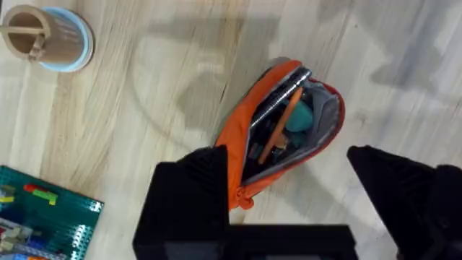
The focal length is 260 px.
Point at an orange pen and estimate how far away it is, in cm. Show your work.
Location: (278, 130)
Opposite edges: (260, 163), (301, 87)
Apparent span = sqrt((301 - 260)**2 + (163 - 87)**2) = 86 px
True span ~ 11.2 cm
Depth = focal length * true span / apparent span = 260 * 11.2 / 86 = 33.9 cm
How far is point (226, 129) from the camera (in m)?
0.331
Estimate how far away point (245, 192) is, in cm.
30.4
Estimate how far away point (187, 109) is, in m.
0.381
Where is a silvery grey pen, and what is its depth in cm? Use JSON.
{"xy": [278, 97], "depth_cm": 33.0}
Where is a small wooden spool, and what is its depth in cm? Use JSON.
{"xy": [47, 40], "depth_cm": 28.6}
